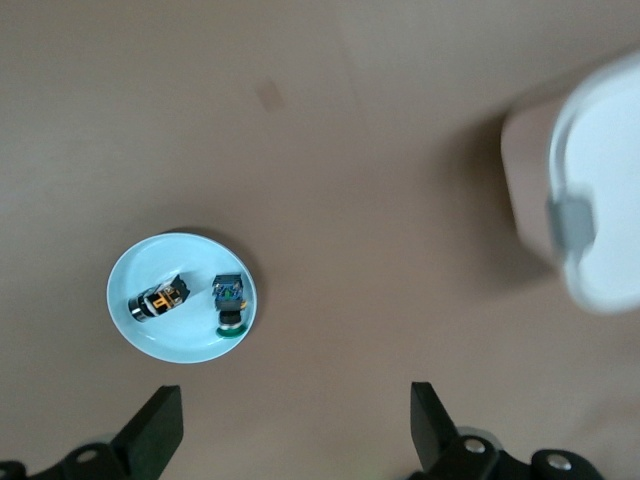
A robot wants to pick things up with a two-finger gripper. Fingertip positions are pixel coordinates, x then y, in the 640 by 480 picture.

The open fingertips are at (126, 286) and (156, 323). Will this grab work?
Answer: Yes

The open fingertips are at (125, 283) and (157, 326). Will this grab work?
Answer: Yes

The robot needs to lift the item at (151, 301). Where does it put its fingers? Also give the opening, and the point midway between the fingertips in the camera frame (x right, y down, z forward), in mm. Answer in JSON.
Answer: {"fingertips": [[147, 274], [175, 314]], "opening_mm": 64, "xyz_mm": [-209, 65, 500]}

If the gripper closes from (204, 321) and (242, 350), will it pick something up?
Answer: Yes

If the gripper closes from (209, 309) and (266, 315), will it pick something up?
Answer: Yes

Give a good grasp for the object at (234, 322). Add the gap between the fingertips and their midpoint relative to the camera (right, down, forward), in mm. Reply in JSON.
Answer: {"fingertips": [[211, 317], [251, 335]], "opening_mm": 61, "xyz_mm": [-124, 112, 528]}

